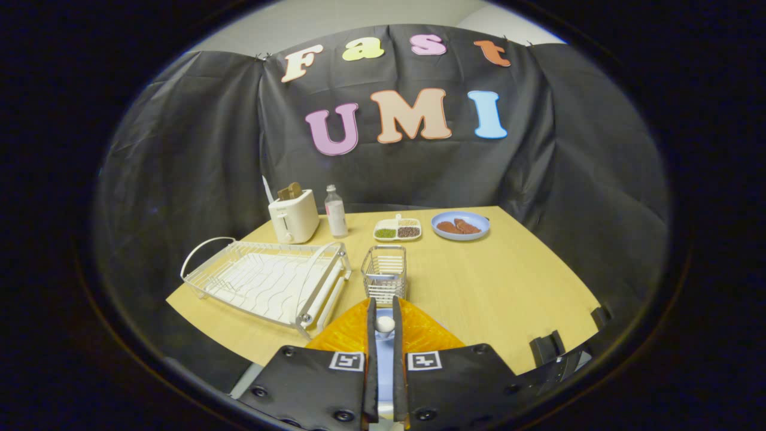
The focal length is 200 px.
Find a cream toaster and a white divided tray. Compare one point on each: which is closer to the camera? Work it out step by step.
Cream toaster: at (294, 213), depth ≈ 58.7 cm
White divided tray: at (392, 223), depth ≈ 68.9 cm
Compare the depths: 58.7 < 68.9
Answer: cream toaster
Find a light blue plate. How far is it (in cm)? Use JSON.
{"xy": [474, 219], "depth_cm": 62.9}
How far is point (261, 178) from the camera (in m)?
1.005
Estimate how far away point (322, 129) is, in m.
0.872
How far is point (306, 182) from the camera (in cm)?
100.8
